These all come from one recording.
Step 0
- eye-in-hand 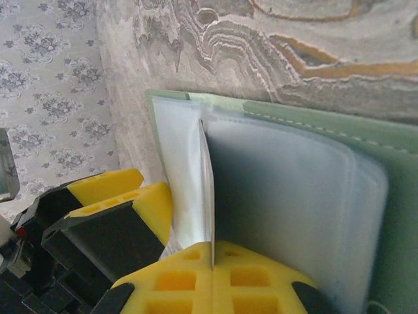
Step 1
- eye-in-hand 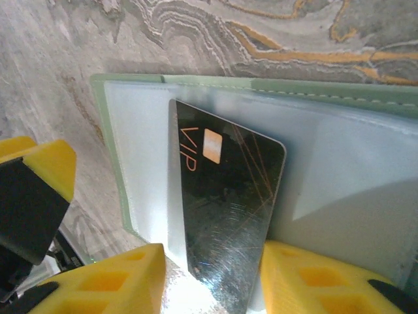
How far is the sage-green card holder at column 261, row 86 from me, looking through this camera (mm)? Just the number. 81
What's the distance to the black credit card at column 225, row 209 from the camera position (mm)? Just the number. 99
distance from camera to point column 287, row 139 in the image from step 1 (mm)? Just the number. 77
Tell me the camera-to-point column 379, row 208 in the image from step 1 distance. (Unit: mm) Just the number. 66
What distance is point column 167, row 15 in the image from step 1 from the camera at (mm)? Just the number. 101
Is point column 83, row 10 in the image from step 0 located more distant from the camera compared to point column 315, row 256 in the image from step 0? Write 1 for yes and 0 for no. 1
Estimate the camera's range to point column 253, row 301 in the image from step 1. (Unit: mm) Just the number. 108
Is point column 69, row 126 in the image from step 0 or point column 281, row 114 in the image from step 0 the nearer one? point column 281, row 114 in the image from step 0
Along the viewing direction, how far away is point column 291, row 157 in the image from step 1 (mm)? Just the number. 78
